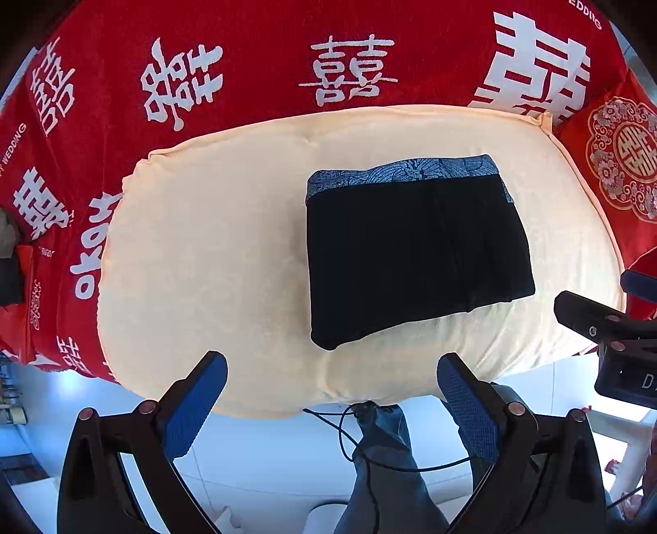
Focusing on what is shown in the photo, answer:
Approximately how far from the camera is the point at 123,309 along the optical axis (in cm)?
37.1

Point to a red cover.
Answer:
[253,53]

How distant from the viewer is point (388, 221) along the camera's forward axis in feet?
0.919

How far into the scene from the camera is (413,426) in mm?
791

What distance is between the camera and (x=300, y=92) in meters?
0.387

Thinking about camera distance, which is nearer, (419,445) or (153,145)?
(153,145)

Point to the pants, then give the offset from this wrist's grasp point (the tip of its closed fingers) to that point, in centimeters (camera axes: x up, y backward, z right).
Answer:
[414, 255], offset (6.2, -13.8, 9.4)

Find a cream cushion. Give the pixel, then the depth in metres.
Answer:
(213, 255), 0.382 metres

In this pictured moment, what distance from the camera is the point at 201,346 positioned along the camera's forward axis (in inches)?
13.88

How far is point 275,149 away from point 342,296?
1.099 ft

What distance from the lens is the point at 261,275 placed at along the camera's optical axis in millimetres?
368

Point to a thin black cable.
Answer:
(350, 439)

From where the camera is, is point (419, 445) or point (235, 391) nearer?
point (235, 391)

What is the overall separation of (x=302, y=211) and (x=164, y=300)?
281 millimetres

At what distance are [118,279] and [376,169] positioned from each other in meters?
0.514

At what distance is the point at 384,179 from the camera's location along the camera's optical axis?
0.291 metres

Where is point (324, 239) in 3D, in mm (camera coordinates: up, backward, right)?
(47, -289, -6)

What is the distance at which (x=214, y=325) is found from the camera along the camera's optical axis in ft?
1.171

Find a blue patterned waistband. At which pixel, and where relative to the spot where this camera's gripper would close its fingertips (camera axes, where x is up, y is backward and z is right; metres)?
(403, 173), offset (0.169, -0.161, 0.092)

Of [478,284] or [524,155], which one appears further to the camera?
[524,155]

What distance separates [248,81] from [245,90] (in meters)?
0.020

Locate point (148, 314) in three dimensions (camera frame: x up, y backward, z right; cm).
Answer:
(-6.2, -36.6, -32.3)
